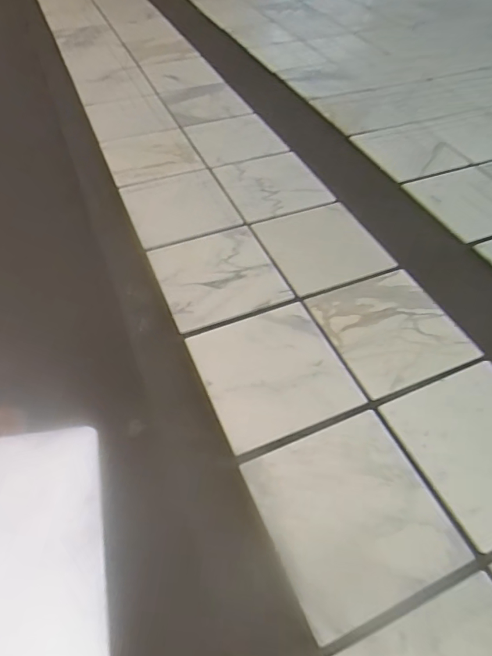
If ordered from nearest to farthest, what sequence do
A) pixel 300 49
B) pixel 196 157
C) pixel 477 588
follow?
pixel 477 588
pixel 196 157
pixel 300 49

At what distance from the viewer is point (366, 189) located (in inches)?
51.85

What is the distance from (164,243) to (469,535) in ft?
3.03

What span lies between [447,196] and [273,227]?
534mm

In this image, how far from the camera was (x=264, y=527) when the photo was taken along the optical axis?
75.5cm

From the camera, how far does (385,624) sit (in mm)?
660

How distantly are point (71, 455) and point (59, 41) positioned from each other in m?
2.08

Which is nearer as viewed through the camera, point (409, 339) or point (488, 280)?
point (409, 339)

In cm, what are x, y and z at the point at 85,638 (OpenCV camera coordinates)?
(-15.7, 30.3, 41.7)

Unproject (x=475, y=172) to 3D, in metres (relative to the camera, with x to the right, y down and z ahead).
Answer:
(0.704, -0.478, 1.347)

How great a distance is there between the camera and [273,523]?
0.76 metres

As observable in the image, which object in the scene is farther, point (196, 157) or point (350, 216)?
point (196, 157)

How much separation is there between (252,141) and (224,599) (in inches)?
48.55

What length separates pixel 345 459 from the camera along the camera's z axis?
81.8 centimetres

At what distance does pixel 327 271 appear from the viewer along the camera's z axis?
1.08 m

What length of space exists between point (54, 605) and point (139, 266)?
865 mm

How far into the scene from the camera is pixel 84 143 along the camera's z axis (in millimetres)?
1560

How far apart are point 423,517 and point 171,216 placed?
3.076 ft

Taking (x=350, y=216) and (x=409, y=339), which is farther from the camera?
(x=350, y=216)

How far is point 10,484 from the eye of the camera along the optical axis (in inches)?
15.43

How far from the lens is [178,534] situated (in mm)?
746

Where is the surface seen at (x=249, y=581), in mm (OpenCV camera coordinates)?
(6, 411, 702)

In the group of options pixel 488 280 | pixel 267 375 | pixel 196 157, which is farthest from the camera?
pixel 196 157
